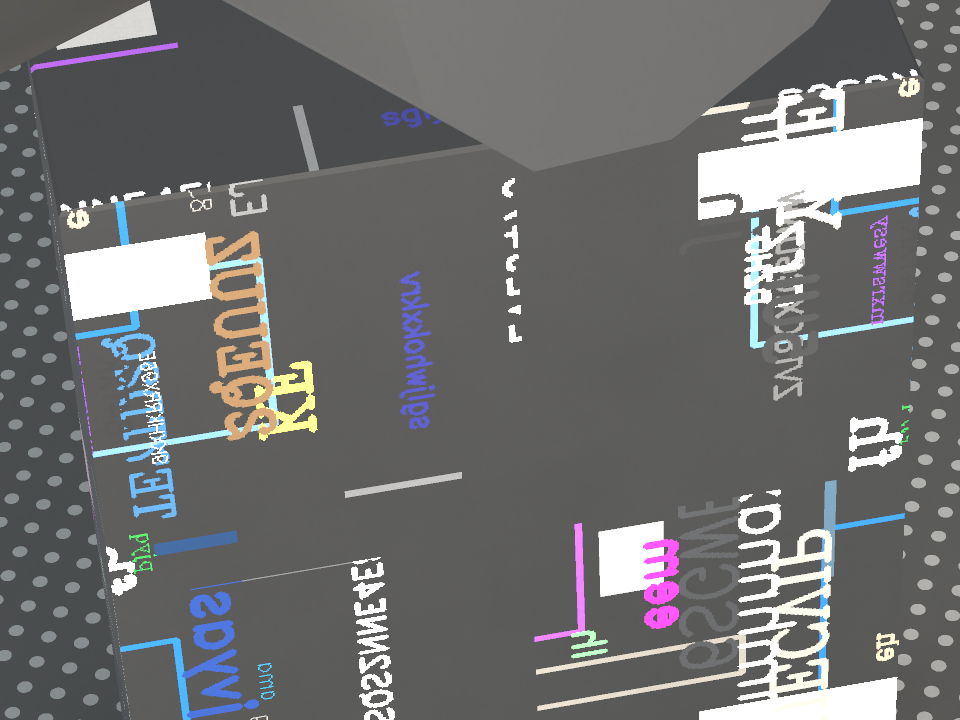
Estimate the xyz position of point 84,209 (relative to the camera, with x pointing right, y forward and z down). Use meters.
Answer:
(-0.072, 0.764, -0.027)

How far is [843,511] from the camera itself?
85.8cm

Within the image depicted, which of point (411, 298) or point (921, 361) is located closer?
point (411, 298)

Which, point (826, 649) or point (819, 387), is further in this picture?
point (826, 649)

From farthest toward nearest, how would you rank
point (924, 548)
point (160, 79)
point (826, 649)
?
point (924, 548) → point (826, 649) → point (160, 79)

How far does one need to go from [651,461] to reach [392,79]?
0.43m

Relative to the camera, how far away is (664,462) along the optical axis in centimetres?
83.8

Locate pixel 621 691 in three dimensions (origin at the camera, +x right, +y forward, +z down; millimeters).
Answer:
(30, 882, 70)

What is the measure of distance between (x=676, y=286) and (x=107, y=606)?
169 millimetres

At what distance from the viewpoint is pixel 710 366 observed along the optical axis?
32.37 inches

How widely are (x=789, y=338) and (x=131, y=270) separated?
134mm

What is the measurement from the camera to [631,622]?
2.848 ft

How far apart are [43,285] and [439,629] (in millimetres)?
234

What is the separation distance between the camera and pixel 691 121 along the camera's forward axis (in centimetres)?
45.3

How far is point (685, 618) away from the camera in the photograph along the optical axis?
0.87 meters

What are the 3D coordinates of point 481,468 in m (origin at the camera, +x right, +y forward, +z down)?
(0.000, 0.829, 0.021)

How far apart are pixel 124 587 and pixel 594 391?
0.10 m

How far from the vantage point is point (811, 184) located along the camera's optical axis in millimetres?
795

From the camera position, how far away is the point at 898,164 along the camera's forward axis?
2.610ft

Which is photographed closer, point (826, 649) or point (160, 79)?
point (160, 79)

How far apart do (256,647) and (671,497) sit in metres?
0.09

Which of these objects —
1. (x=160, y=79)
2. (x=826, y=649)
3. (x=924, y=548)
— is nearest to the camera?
(x=160, y=79)

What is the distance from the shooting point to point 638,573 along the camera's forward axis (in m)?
0.86
